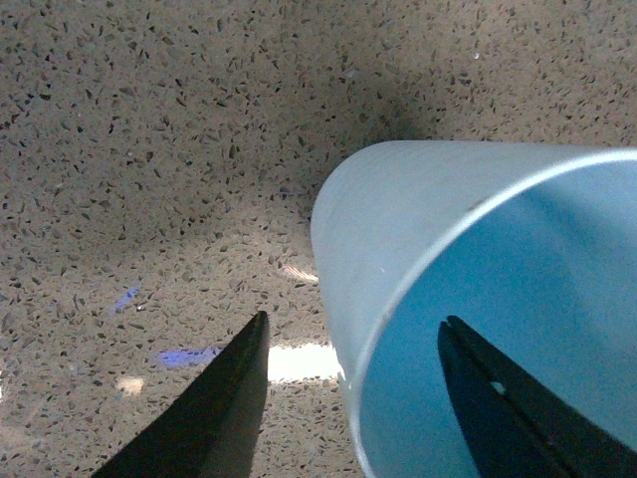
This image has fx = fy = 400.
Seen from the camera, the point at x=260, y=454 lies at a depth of 156 millimeters.
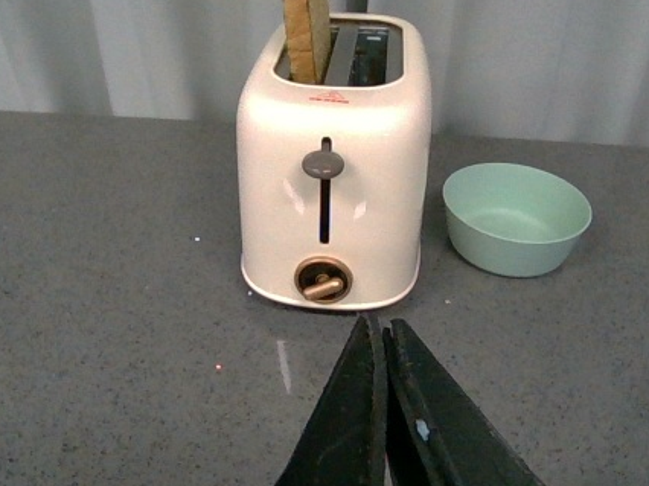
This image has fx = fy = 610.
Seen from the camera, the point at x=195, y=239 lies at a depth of 522 millimeters.
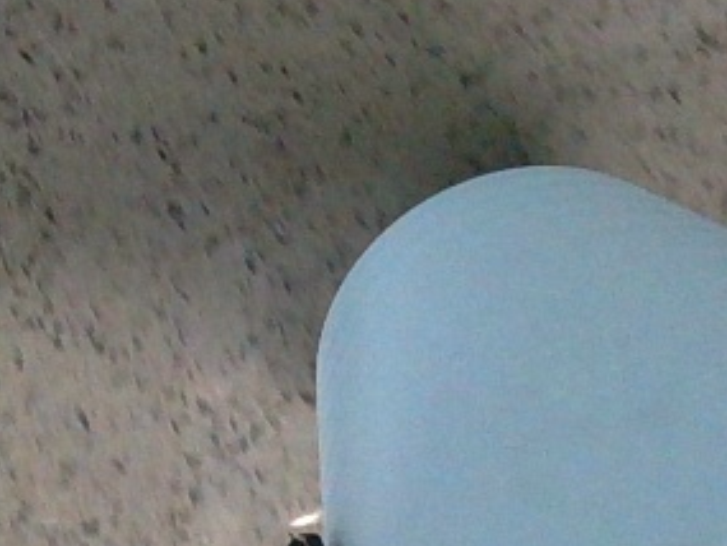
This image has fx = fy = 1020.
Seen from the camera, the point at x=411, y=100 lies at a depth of 172 millimeters.
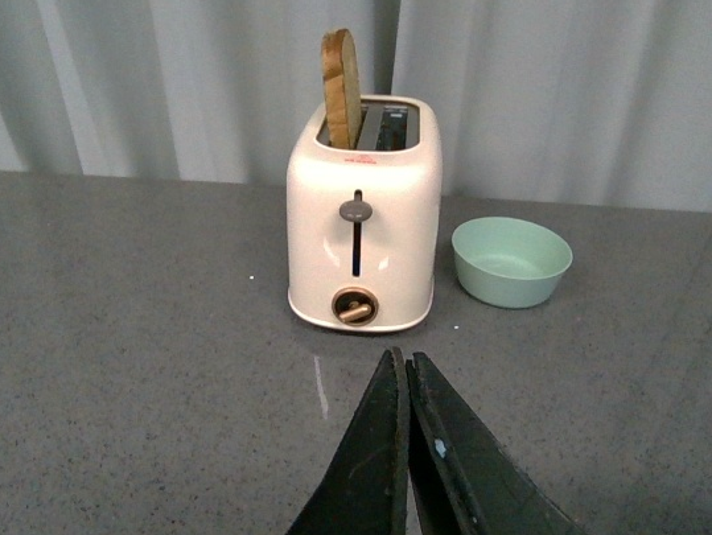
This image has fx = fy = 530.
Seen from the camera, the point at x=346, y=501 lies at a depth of 63 millimeters.
